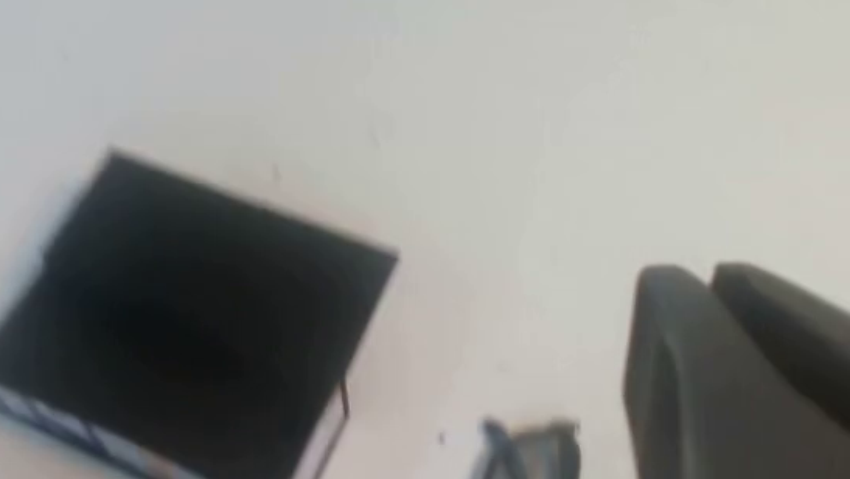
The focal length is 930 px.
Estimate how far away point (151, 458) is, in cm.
41.2
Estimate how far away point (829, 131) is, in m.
0.533
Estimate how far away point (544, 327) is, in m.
0.471
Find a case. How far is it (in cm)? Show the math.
Position in the image: (190, 324)
Edges: (42, 263), (347, 404)
Size in the image = sqrt((347 - 42)^2 + (404 - 263)^2) = 336 px
Physical size ≈ 16.6 cm
Distance = focal length * physical size / size in the image = 930 * 16.6 / 336 = 45.9 cm
